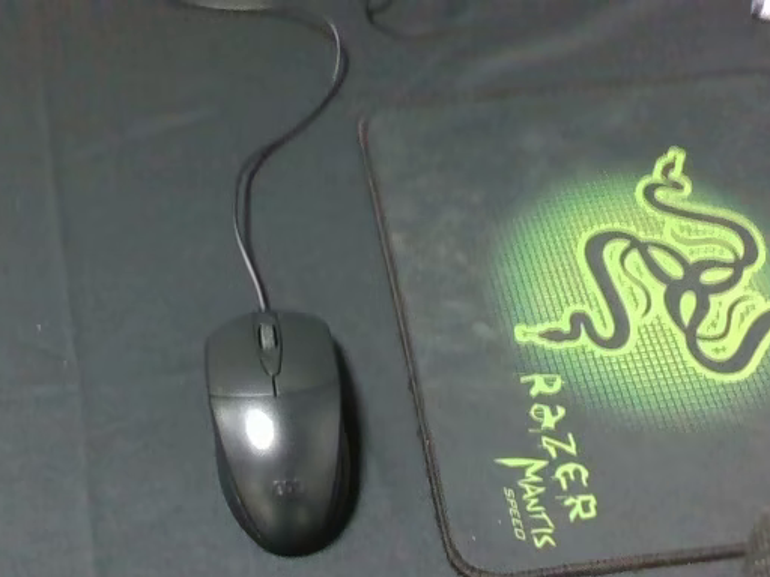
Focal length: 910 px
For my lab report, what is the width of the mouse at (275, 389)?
Maybe 5.3 centimetres.
